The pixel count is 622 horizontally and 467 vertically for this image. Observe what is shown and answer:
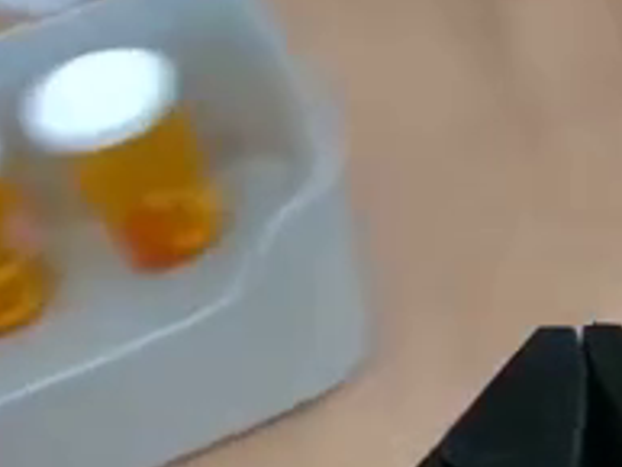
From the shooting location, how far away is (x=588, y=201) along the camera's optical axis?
0.350 metres

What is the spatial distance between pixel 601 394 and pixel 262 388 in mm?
220

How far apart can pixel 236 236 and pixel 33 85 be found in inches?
3.32

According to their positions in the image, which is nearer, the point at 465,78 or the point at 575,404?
the point at 575,404

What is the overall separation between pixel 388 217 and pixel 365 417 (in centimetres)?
8.5

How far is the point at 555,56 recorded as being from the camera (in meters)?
0.411

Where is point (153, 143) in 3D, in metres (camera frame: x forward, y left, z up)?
(0.336, 0.048, 0.029)

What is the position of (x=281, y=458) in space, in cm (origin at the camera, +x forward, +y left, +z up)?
(30.6, 0.7, -6.5)

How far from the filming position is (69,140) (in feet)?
1.075

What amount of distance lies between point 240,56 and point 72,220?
8.8 cm

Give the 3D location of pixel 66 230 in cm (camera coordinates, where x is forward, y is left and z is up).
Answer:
(39.3, 8.7, 0.2)

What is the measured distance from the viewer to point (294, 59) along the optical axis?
45.2 cm

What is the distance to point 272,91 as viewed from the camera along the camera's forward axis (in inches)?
14.65

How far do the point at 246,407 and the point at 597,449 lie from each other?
224 millimetres

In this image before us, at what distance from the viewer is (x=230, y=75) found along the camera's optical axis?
37.1cm

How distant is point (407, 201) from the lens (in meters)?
0.372

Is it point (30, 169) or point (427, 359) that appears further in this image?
point (30, 169)

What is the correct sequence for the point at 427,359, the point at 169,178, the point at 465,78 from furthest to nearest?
1. the point at 465,78
2. the point at 169,178
3. the point at 427,359

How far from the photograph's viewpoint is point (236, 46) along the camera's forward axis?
14.26 inches

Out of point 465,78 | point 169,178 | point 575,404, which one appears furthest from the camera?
point 465,78

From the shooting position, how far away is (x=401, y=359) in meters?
0.322

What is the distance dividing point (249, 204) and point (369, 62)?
0.092m
